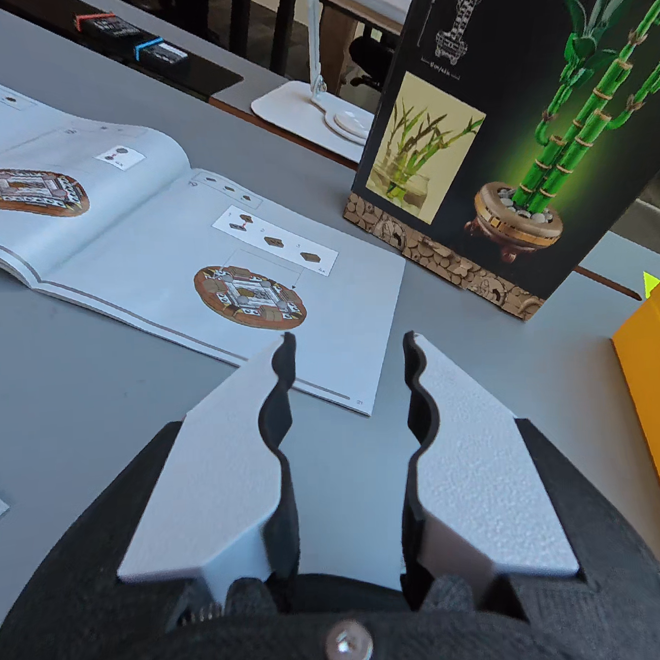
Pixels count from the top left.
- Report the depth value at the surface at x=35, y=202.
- 25.2 cm.
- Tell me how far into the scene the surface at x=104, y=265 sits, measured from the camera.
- 25.2 cm.
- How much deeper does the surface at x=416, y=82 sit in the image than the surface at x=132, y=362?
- 8.0 cm.
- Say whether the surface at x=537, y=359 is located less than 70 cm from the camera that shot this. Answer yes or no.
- Yes.
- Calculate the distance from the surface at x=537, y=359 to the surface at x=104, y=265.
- 31.5 cm.
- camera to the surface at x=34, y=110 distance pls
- 34.6 cm.
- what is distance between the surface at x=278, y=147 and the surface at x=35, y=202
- 24.3 cm.
